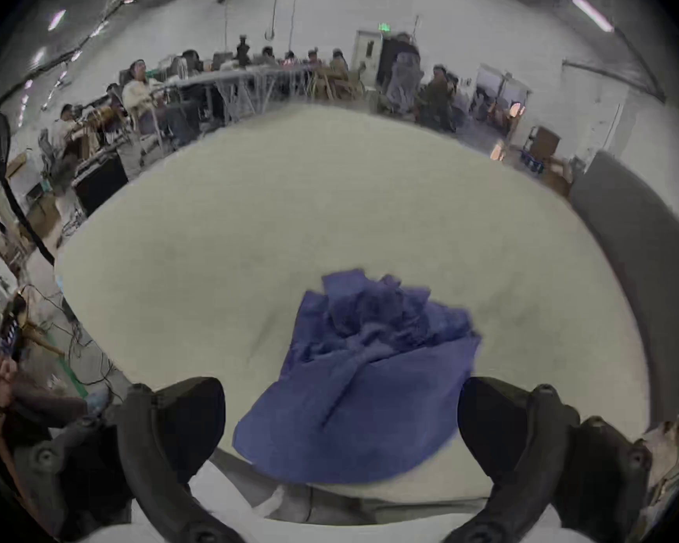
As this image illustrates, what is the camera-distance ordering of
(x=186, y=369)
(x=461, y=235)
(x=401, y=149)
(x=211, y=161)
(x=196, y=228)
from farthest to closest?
(x=401, y=149) → (x=211, y=161) → (x=461, y=235) → (x=196, y=228) → (x=186, y=369)

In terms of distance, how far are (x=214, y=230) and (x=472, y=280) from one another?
0.455 m

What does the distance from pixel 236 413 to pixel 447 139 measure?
1385 millimetres

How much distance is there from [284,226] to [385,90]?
11.079 feet

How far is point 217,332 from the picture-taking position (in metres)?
0.237

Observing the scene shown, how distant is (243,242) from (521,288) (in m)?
0.525

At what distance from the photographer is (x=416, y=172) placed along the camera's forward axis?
0.585 metres

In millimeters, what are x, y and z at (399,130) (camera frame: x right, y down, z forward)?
(283, -669, 899)

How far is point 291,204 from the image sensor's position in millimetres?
407

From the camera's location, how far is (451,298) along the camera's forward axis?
313 mm

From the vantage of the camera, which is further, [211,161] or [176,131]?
[176,131]

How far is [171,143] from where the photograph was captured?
1.599 metres

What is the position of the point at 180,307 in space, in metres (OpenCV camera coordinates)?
(-0.213, 0.048, 0.248)

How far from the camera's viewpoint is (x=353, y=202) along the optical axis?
0.433 meters

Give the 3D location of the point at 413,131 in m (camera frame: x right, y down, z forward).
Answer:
(0.373, -0.704, 0.942)

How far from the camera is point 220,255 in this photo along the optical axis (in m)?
0.311

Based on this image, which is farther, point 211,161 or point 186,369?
point 211,161

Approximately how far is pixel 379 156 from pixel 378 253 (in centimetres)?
42.7

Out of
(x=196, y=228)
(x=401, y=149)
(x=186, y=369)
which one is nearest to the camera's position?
(x=186, y=369)

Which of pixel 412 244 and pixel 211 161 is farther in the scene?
pixel 211 161

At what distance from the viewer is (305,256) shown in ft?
1.079

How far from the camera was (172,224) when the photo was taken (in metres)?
0.343

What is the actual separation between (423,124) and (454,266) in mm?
4317
